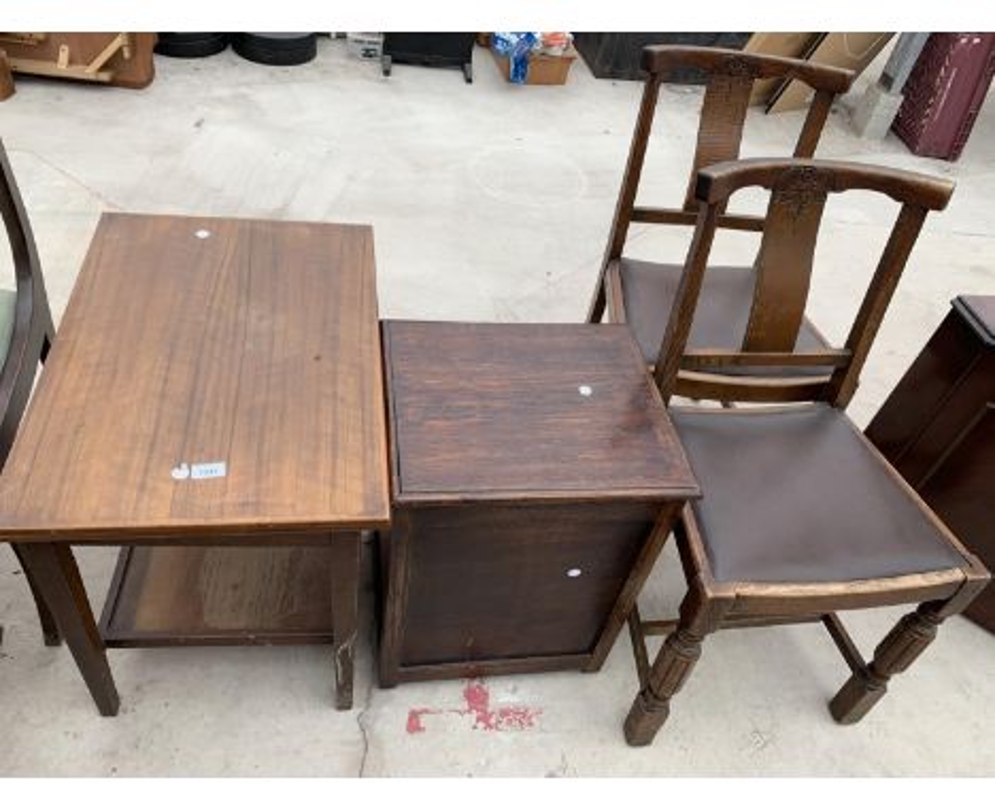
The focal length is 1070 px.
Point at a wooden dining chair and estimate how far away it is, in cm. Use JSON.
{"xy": [715, 143], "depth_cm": 195.8}
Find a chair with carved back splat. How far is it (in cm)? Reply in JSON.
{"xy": [796, 458], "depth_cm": 168.9}
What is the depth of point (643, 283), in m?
2.039
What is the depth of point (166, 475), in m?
1.360
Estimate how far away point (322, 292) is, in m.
1.654
